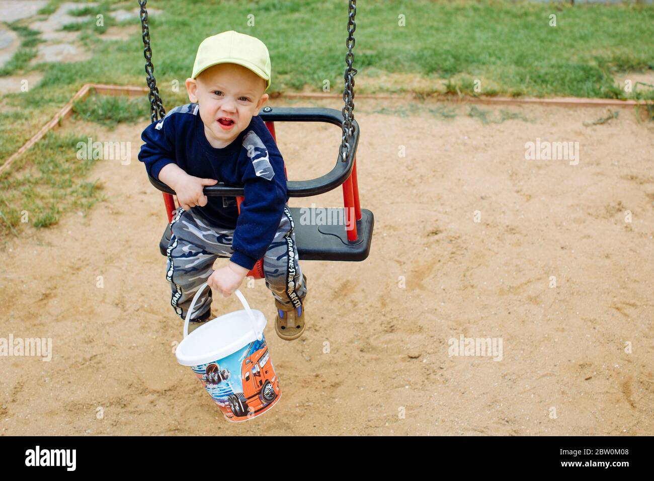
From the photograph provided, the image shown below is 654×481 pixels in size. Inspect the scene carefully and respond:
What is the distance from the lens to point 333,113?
2.89 meters

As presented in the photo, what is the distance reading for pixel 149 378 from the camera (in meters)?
3.11

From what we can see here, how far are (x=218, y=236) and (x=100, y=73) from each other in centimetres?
407

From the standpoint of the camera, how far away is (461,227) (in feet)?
13.1

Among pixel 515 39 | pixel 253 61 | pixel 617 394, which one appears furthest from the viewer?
pixel 515 39

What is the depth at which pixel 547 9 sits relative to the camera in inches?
298

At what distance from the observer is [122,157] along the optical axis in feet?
15.9

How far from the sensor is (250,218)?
2316 mm

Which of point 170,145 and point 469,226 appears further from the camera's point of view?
point 469,226

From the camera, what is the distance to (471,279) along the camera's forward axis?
360 centimetres

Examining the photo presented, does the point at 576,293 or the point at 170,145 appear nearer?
the point at 170,145

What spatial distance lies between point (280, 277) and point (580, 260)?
77.3 inches

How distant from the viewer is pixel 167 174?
7.98 ft

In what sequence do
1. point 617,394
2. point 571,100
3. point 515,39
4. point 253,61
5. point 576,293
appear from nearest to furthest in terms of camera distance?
point 253,61 < point 617,394 < point 576,293 < point 571,100 < point 515,39

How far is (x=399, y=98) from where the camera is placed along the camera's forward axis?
5.40 meters

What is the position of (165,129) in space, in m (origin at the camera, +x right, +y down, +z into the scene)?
(-0.61, -0.42, 2.51)

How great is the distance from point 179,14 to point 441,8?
312 cm

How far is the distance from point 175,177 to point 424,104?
334 centimetres

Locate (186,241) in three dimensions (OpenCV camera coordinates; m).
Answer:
(-0.56, 0.00, 2.61)

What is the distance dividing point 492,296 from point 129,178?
2.63 m

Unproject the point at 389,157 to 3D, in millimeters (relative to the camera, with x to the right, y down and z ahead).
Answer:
(445, -592, 4719)

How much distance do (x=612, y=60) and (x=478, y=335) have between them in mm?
3845

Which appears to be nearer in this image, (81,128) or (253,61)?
(253,61)
